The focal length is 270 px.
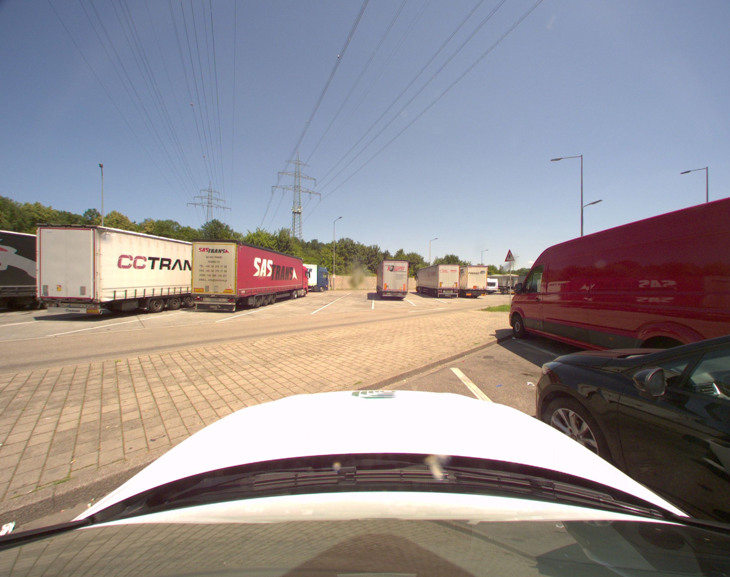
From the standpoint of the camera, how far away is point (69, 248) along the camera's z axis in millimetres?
11408

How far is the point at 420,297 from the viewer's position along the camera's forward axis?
33420mm

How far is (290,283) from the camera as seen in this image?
24.6 metres

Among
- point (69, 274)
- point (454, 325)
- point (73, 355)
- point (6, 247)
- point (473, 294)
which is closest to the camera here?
point (73, 355)

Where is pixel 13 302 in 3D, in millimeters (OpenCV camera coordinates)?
(-19528, 852, 14961)

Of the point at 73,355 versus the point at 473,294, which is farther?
the point at 473,294

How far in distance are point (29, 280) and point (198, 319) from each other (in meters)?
9.76

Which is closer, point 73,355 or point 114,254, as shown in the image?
point 73,355

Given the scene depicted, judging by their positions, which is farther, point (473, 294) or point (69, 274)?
point (473, 294)

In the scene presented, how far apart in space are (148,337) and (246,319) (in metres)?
4.81

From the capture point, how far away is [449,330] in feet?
28.4

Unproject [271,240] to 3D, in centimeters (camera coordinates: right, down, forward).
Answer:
(-1614, -745, 4465)

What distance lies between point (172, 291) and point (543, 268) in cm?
1795

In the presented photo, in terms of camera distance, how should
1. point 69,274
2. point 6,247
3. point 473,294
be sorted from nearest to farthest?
point 69,274 < point 6,247 < point 473,294

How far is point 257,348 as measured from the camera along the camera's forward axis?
20.2ft

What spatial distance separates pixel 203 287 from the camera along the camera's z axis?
15.1m

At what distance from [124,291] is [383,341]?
42.7 feet

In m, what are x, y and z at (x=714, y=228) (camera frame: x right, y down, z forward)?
(4.03, -0.67, 3.20)

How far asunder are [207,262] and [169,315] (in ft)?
10.7

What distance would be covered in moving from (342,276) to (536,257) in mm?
44642

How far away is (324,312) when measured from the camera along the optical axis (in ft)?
54.1

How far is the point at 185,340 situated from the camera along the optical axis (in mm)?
7659

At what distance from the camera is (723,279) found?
10.1 feet
